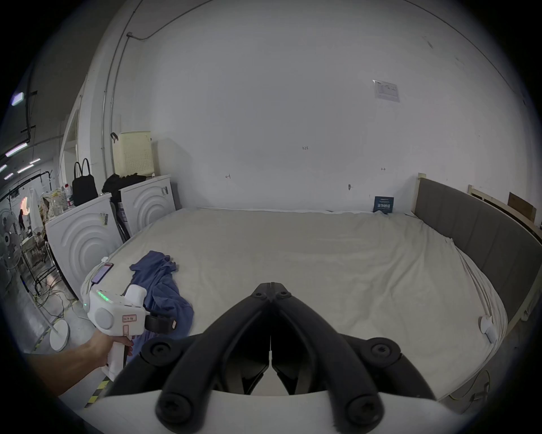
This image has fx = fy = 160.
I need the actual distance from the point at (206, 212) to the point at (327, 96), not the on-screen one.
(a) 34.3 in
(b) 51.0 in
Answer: (b) 51.0 in
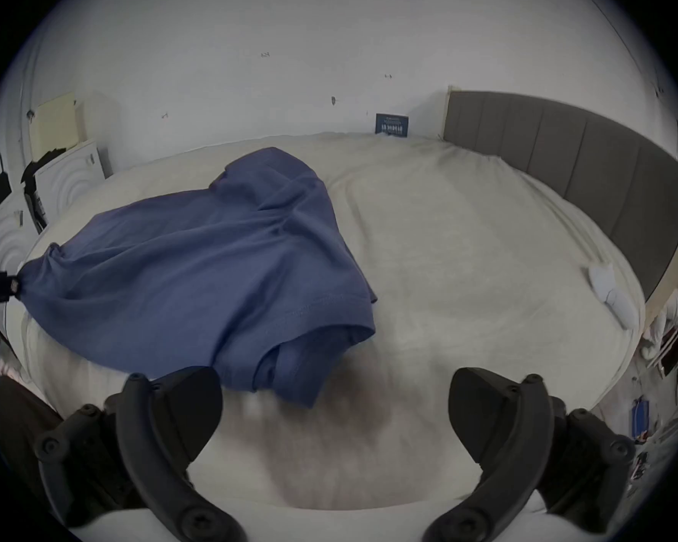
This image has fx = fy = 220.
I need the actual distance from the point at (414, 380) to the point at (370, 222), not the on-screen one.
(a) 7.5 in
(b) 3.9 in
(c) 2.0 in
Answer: (a) 7.5 in
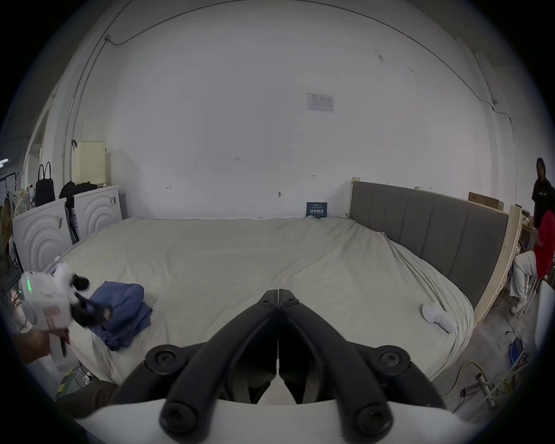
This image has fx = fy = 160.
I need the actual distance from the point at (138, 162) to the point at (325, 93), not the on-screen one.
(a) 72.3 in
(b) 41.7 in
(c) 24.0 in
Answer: (a) 72.3 in
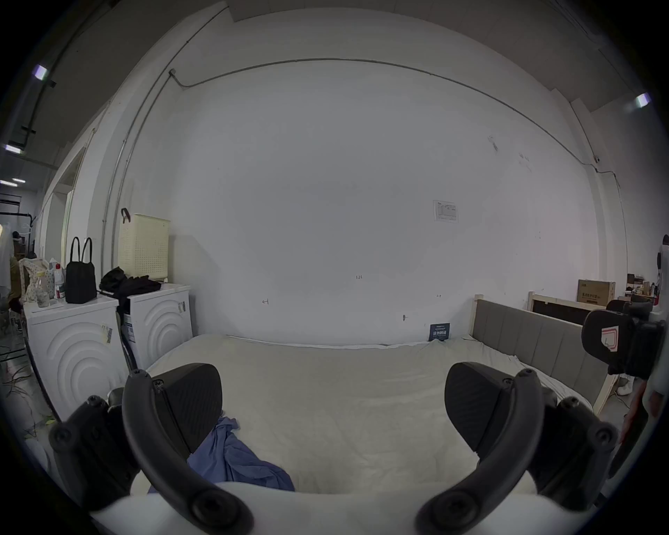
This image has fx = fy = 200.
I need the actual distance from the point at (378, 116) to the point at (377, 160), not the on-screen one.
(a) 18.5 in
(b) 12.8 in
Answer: (a) 18.5 in
